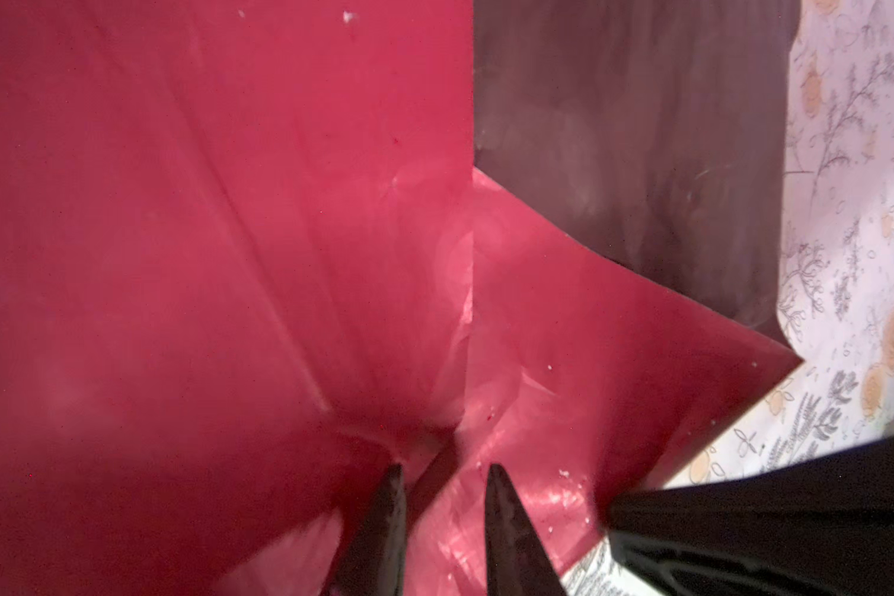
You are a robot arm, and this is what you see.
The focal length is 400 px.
(1) In this wrist-cam shot, is the dark red wrapping paper at (224, 298) on the left or the right side of the fingers?
Solution: Left for the dark red wrapping paper at (224, 298).
(2) Where is the dark red wrapping paper at (224, 298) vertically relative to where my hand is pointing, in the wrist camera image? Give it in cm.
Solution: 4.8 cm up in the tool frame.
